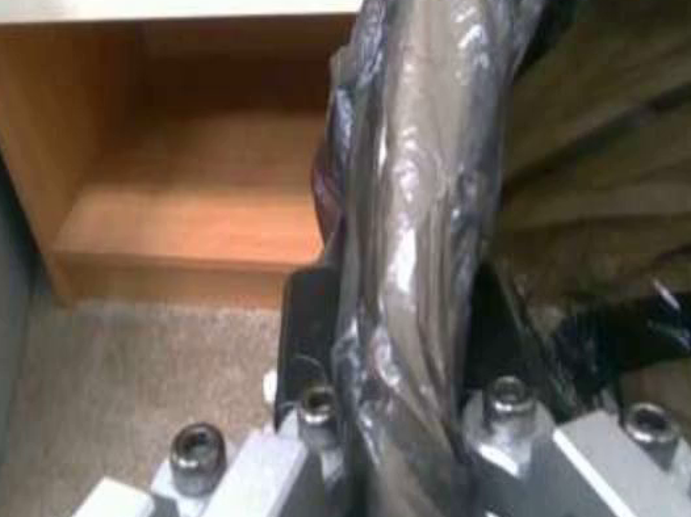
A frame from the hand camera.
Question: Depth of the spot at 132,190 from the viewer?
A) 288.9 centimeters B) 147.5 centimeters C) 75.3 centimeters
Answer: C) 75.3 centimeters

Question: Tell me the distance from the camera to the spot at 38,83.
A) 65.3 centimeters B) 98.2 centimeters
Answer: A) 65.3 centimeters

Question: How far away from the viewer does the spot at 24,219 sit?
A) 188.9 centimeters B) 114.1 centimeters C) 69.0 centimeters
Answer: C) 69.0 centimeters

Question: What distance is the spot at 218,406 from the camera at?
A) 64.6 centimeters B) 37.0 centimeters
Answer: A) 64.6 centimeters

